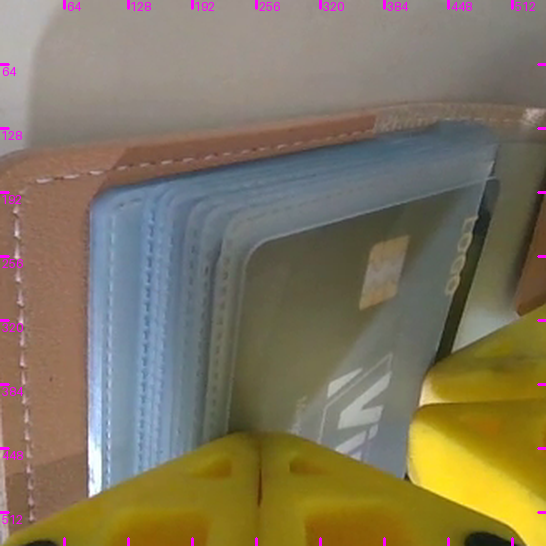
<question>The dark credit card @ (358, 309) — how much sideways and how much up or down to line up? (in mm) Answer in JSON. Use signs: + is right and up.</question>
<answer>{"right_mm": 14, "up_mm": 19}</answer>
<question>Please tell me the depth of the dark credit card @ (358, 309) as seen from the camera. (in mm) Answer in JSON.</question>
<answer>{"estimate_mm": 96}</answer>
